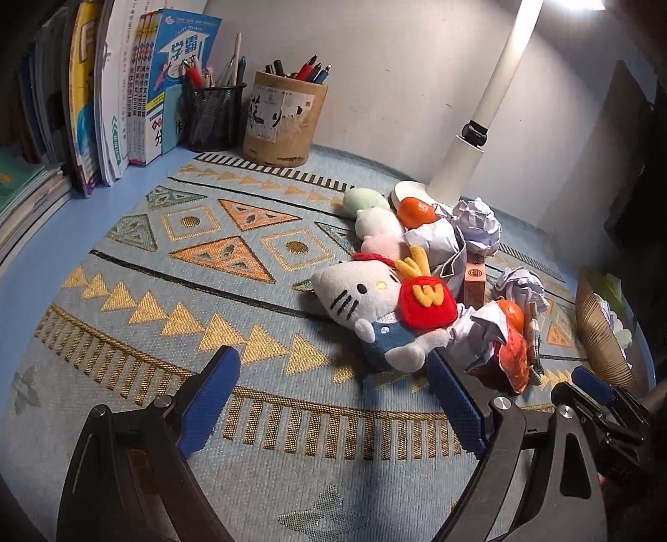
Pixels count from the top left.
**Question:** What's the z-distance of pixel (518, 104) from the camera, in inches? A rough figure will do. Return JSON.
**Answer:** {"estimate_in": 10}

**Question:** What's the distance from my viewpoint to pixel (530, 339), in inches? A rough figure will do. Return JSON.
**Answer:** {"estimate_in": 6}

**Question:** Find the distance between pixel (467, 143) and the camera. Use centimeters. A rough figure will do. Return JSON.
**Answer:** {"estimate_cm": 27}

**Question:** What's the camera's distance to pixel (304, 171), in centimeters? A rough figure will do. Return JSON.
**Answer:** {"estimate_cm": 32}

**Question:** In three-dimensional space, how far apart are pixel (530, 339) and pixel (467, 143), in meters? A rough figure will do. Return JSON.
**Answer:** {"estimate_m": 0.25}

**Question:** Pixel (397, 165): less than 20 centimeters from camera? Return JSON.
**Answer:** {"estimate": false}

